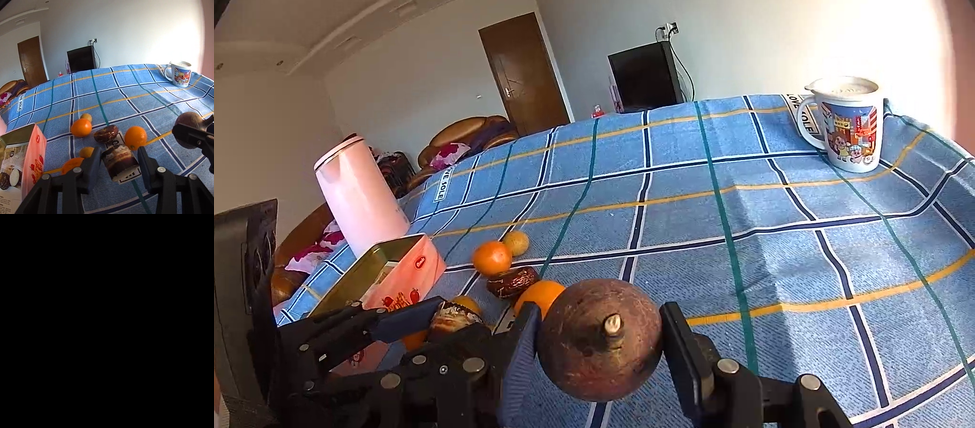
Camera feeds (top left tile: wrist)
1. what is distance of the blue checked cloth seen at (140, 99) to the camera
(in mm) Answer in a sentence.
The depth of the blue checked cloth seen at (140, 99) is 295 millimeters.
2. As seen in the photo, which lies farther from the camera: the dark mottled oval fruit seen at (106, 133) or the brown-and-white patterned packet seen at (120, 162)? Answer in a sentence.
Seen from the camera, of the dark mottled oval fruit seen at (106, 133) and the brown-and-white patterned packet seen at (120, 162) the further one is the dark mottled oval fruit.
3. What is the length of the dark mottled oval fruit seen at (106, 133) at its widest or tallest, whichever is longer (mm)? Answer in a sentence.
The overall length of the dark mottled oval fruit seen at (106, 133) works out to 42 millimeters.
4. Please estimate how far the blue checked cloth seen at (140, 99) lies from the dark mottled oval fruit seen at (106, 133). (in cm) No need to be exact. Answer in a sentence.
The segment joining the blue checked cloth seen at (140, 99) and the dark mottled oval fruit seen at (106, 133) has a length of 17 centimeters.
